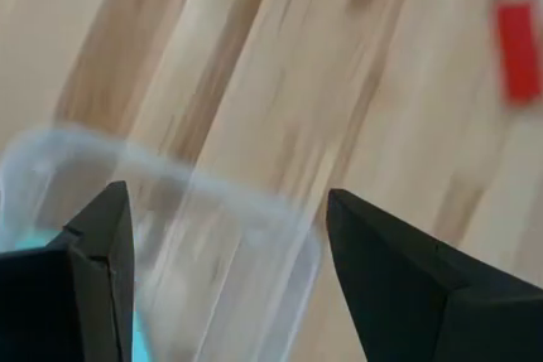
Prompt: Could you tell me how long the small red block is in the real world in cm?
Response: ~7.9 centimeters

